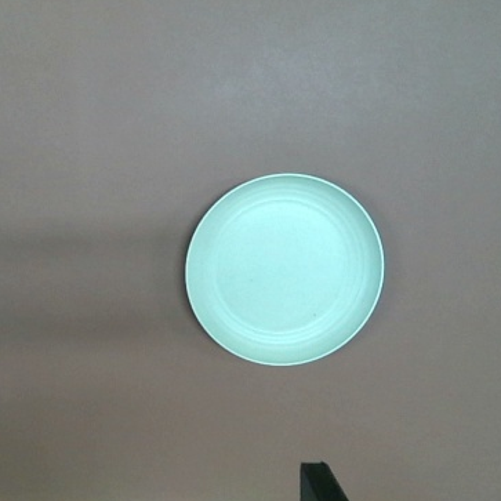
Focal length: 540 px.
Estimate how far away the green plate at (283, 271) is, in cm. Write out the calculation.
Real span ≈ 22.1 cm
Edges: (187, 269), (382, 269)
Span in pixels = 382 - 187 = 195 px
Depth = focal length * real span / span in pixels = 540 * 22.1 / 195 = 61.2 cm
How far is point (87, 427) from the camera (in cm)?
69.1
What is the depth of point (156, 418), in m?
0.683
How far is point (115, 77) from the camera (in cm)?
58.6
